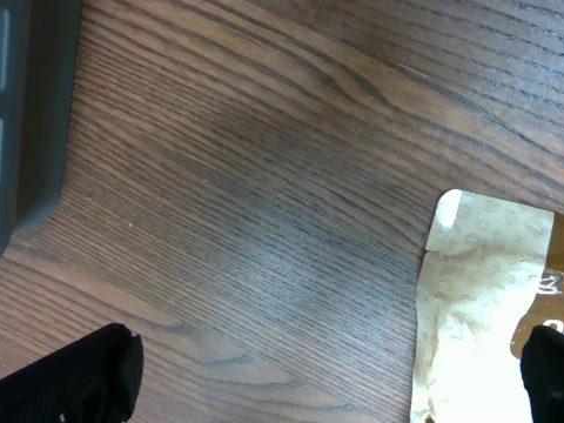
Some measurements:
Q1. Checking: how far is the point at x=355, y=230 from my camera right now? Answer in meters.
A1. Approximately 0.168 m.

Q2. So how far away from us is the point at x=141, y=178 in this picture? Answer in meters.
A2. Close to 0.190 m.

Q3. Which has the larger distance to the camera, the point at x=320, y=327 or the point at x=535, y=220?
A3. The point at x=320, y=327, by depth.

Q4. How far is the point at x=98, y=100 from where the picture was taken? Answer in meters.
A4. That's 0.182 m.

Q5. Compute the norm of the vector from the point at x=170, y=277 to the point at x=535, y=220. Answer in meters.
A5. They're about 0.173 m apart.

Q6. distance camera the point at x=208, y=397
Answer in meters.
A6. Depth: 0.230 m.

